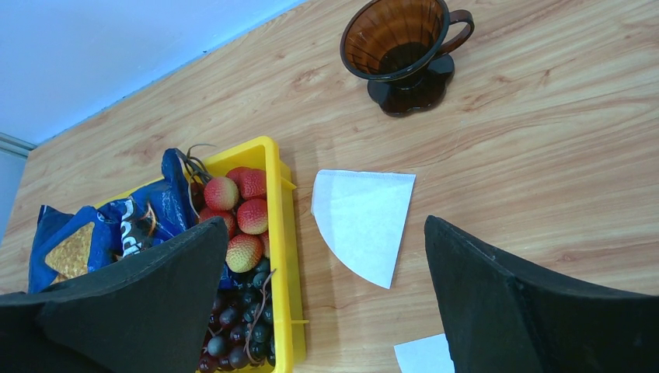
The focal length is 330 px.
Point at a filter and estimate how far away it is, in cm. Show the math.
Location: (361, 214)
Edges: (345, 265), (366, 172)
Apparent size = √((366 − 345)² + (265 − 172)²) = 95 px
Physical size ≈ 10.4 cm
Distance from the camera = focal length × physical size ÷ apparent size = 330 × 10.4 ÷ 95 = 36.1 cm
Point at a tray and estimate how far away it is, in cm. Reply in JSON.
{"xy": [281, 232], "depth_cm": 32.5}
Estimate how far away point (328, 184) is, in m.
0.381
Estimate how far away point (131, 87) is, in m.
0.666
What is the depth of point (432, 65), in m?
0.365
